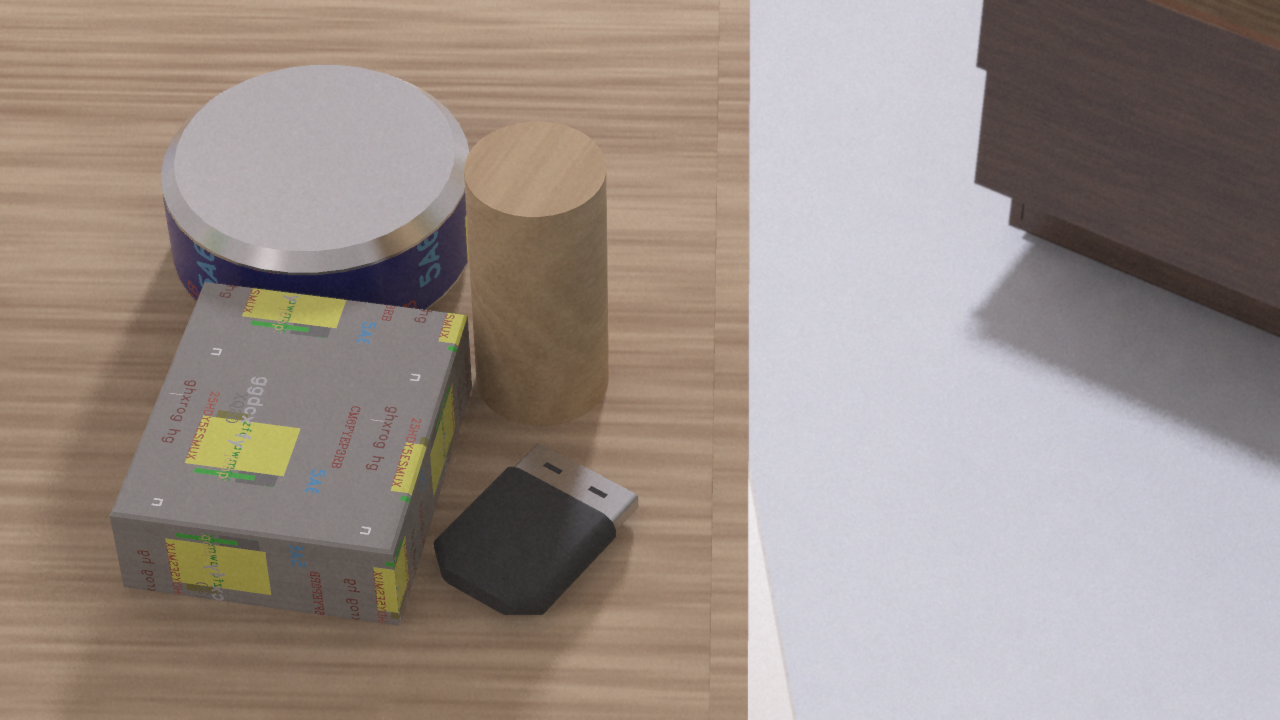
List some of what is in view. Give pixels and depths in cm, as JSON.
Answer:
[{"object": "can", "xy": [320, 189], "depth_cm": 78.9}, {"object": "cylinder", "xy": [538, 271], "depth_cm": 73.5}]

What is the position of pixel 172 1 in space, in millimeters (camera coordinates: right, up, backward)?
(-145, 111, -901)

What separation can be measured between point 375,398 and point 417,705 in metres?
0.082

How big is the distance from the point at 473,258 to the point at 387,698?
11.6cm

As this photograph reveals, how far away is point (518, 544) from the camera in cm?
73.4

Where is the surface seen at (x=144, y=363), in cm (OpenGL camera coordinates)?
(-13.5, -0.1, -79.2)

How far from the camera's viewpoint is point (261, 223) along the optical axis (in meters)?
0.779

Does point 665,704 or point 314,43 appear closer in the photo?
point 665,704

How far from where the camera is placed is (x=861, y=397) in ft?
8.805

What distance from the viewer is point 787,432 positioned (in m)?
2.653

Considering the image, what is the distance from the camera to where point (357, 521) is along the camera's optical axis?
71.4cm

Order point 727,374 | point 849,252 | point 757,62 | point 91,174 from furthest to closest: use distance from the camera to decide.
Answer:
point 757,62 > point 849,252 > point 91,174 > point 727,374

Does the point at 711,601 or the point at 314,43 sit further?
the point at 314,43

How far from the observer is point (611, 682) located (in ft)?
2.346

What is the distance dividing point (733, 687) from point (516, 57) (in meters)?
0.248

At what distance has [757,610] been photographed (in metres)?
1.318

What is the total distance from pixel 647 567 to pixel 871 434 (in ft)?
6.305

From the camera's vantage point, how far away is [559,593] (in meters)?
0.729
